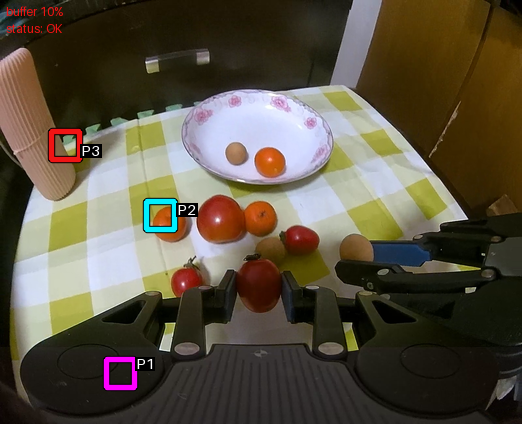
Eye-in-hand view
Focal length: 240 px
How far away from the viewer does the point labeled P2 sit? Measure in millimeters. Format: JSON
{"result_mm": 209}
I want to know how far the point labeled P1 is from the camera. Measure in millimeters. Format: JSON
{"result_mm": 46}
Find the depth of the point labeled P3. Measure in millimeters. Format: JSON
{"result_mm": 275}
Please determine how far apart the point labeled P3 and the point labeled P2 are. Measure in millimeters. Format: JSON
{"result_mm": 248}
